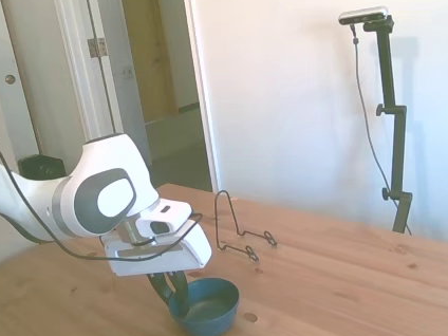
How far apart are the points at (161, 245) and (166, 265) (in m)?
0.038
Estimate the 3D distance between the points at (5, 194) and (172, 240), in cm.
25.8
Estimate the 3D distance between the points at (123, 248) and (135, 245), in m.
0.049
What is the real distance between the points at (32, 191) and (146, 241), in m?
0.195
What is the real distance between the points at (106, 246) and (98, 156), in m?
0.202
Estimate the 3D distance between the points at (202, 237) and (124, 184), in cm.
16.2
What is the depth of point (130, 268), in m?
0.744
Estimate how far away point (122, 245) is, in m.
0.731
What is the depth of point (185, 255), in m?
0.687
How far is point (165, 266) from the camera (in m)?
0.712
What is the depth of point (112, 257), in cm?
75.0
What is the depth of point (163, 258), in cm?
70.7
